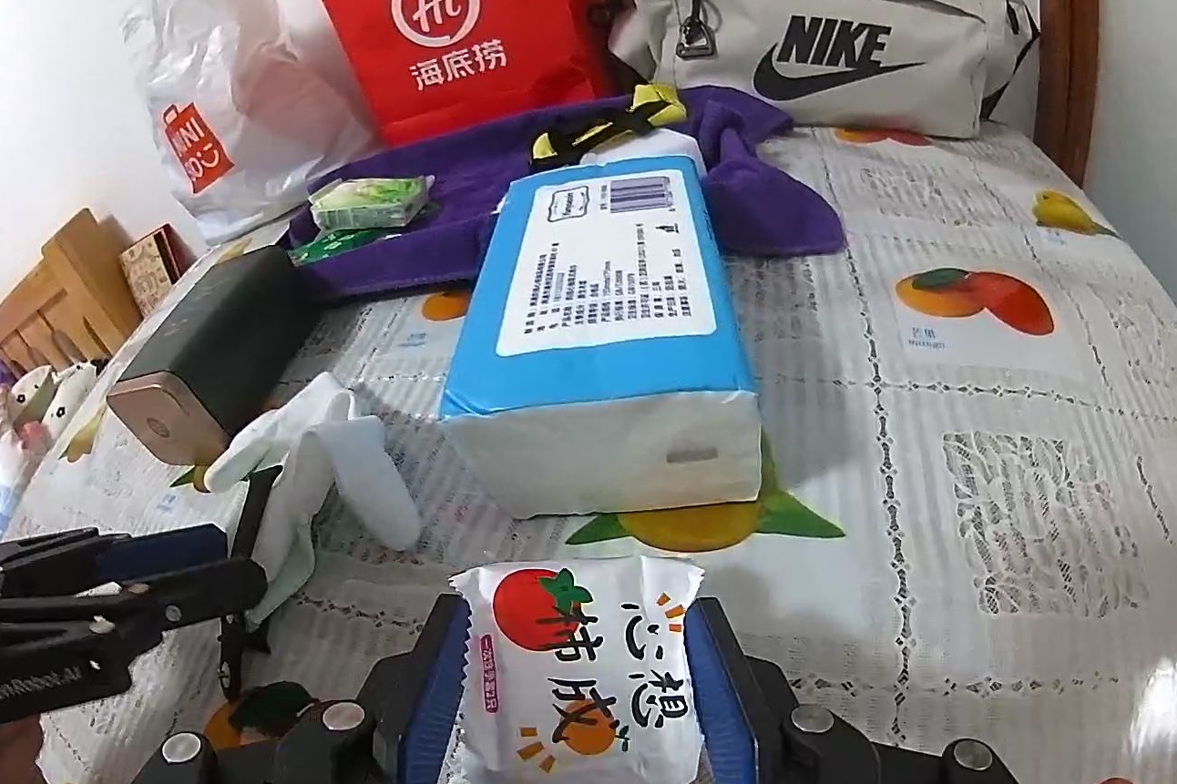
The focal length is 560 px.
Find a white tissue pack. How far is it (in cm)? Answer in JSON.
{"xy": [599, 384], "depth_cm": 14.5}
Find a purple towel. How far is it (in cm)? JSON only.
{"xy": [761, 211], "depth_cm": 24.5}
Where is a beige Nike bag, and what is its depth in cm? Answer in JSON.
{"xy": [852, 35], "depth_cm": 29.1}
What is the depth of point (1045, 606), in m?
0.12
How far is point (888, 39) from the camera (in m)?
0.28
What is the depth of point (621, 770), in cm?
10.2
